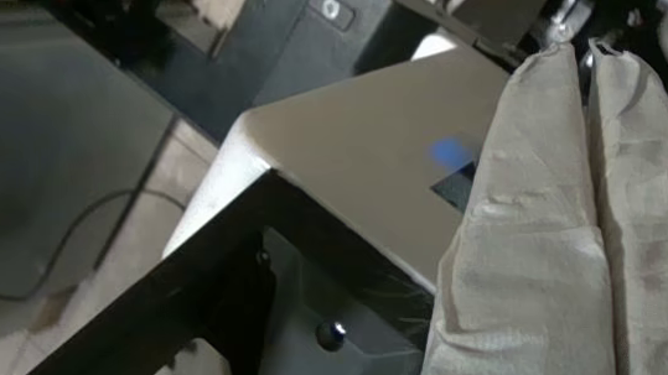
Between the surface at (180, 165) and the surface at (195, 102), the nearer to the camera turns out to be the surface at (195, 102).
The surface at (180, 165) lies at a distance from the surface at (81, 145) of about 0.21 meters.
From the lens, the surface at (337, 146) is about 0.26 meters away.
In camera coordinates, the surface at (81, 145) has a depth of 1.34 meters.
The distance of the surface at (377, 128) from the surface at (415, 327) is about 0.09 meters.
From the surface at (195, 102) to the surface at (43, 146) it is 0.82 meters.
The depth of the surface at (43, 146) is 1.27 meters.
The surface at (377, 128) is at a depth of 0.28 meters.
